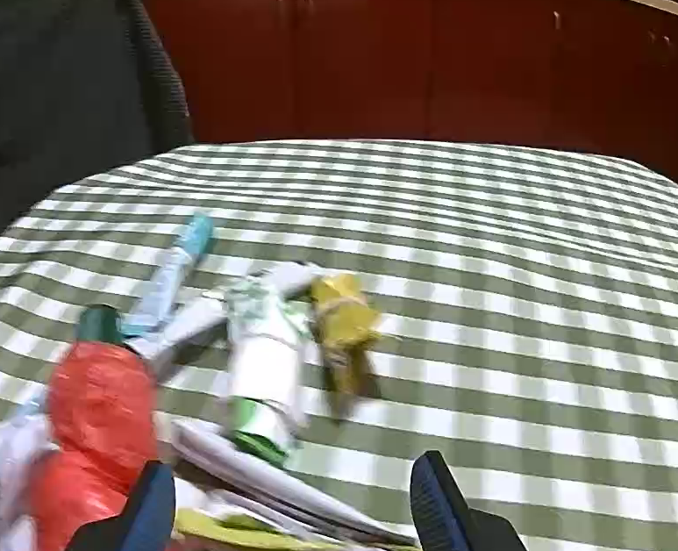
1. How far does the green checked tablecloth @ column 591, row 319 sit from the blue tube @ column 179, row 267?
222 millimeters
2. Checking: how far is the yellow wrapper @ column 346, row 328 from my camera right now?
222 millimeters
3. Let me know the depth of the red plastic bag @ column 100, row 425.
143 millimeters
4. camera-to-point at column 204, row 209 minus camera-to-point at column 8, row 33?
-697 millimeters
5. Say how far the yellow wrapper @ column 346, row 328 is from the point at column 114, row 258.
158 millimeters
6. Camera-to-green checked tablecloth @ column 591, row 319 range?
271 millimeters
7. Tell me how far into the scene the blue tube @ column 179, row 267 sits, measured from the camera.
272 millimeters
